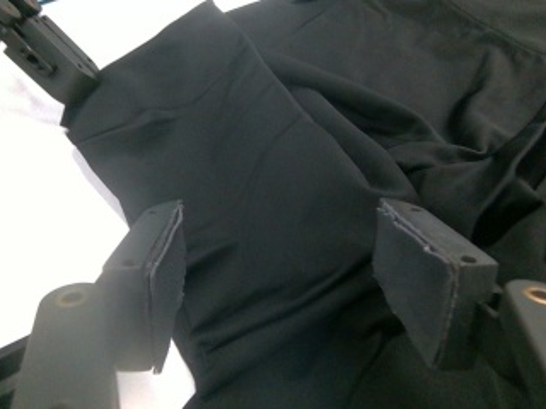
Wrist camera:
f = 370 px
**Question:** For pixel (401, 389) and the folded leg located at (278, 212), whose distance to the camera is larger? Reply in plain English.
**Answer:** That would be the folded leg located at (278, 212).

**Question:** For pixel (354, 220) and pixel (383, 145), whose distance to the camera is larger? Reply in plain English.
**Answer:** That would be pixel (383, 145).

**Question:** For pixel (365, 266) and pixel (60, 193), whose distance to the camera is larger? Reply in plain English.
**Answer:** That would be pixel (60, 193).

